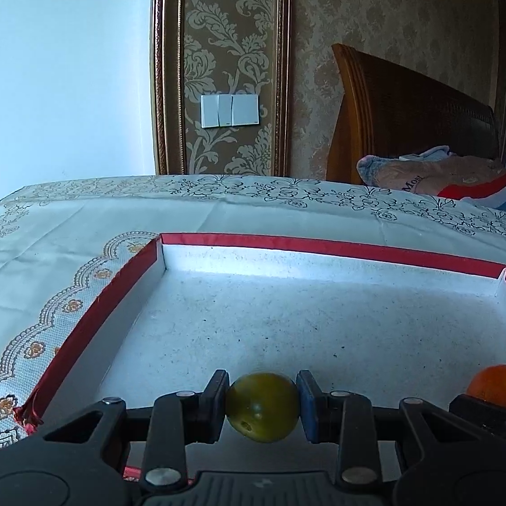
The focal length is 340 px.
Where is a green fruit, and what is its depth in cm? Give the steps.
Position in the image: (261, 402)
Opposite edges: (262, 372), (262, 442)
Size in pixels = 442 - 372 = 70 px
True size ≈ 3.0 cm
Depth = focal length * true size / size in pixels = 340 * 3.0 / 70 = 14.6 cm
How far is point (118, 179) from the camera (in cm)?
54.5
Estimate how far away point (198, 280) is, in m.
0.269
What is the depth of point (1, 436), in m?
0.139
